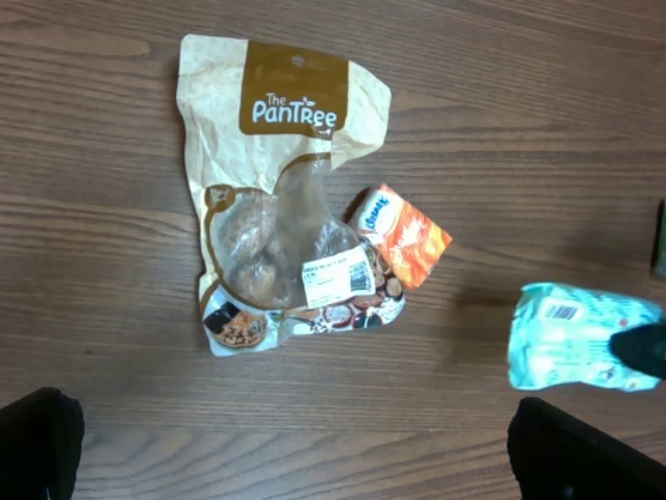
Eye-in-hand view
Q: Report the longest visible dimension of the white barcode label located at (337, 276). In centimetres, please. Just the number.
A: 4.6
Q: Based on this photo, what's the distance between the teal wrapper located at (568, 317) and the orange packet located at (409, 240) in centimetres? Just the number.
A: 11.9
